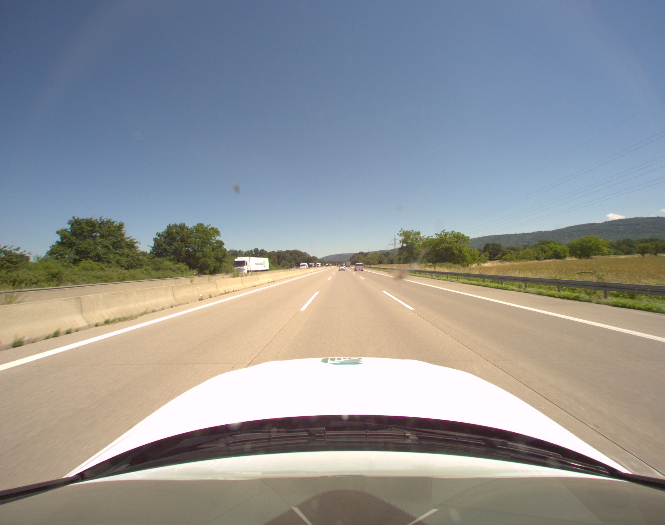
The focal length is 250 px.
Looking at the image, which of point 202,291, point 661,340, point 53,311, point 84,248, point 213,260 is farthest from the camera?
point 213,260

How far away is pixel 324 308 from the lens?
8.82 m

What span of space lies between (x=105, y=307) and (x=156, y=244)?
56634 millimetres

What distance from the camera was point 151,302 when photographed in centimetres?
901

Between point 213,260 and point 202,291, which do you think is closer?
point 202,291

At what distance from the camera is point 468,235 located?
5112cm

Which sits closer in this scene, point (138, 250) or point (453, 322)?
point (453, 322)

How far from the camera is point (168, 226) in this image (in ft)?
183

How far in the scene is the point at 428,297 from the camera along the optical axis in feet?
36.9

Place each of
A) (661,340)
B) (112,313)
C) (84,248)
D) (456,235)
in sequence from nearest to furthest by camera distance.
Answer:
(661,340) → (112,313) → (84,248) → (456,235)

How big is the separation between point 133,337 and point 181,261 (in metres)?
57.6

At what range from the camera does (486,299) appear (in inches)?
404

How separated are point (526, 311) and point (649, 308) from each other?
363cm

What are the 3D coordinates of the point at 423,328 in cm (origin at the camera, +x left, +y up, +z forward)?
(-214, -152, 583)

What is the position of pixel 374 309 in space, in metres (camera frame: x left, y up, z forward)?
(-1.43, -1.56, 8.43)

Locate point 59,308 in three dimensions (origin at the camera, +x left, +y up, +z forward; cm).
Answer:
(647, -107, 617)

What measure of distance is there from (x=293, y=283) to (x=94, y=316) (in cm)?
1425

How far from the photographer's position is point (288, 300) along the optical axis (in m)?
11.1

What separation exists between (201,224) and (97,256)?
2624cm

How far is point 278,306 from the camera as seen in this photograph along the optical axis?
31.0 feet

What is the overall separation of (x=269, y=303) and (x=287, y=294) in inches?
122

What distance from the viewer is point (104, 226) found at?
41.6 m

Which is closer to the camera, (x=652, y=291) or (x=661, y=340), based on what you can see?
(x=661, y=340)
